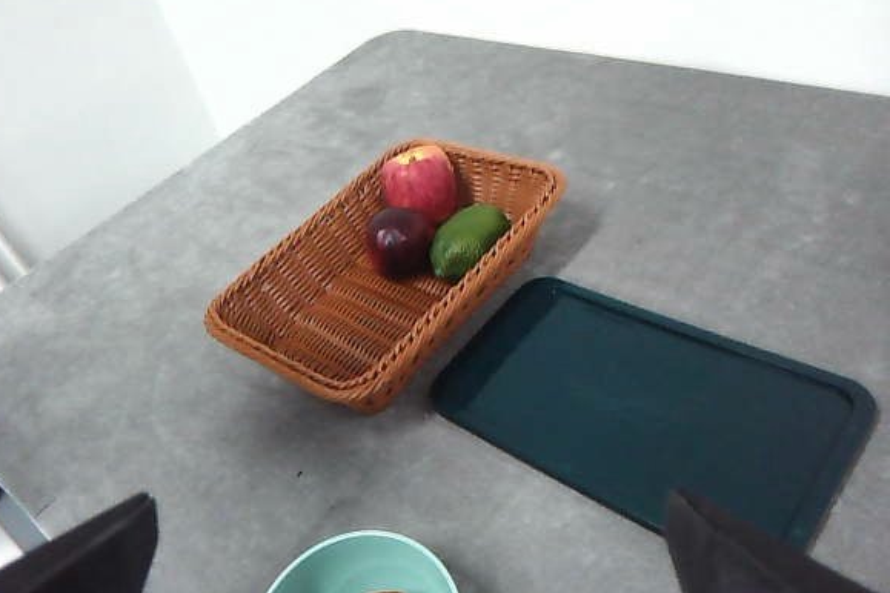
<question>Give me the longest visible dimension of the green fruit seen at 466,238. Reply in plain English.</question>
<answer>Looks like 7.6 cm.</answer>
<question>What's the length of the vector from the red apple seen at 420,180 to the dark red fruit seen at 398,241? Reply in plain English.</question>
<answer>I get 7.1 cm.</answer>
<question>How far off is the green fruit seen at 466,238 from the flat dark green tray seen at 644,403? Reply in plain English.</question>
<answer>approx 19.0 cm</answer>
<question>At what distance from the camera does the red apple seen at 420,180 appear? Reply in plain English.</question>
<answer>61.4 cm.</answer>
